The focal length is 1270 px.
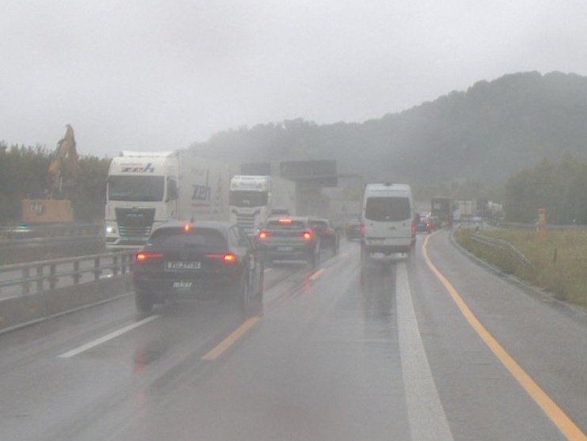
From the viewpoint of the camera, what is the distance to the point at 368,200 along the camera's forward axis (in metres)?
44.4

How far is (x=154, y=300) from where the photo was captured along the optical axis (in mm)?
19476

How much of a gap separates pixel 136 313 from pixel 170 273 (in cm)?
77

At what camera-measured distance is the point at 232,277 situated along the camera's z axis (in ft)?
63.7

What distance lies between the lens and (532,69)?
20.4m

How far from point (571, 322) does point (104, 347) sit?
323 inches

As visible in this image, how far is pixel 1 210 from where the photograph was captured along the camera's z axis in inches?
610

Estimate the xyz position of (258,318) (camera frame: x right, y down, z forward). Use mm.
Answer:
(-526, 1430, 19595)

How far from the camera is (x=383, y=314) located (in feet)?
145

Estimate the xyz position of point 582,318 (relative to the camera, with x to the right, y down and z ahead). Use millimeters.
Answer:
(4673, 1509, 20314)

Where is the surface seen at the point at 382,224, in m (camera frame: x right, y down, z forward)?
(3.08, 0.11, 44.07)

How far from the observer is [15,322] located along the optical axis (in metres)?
17.2

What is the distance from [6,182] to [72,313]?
2436mm

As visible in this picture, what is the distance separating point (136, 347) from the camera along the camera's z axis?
19.3 meters

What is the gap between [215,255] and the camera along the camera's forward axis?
19500 millimetres
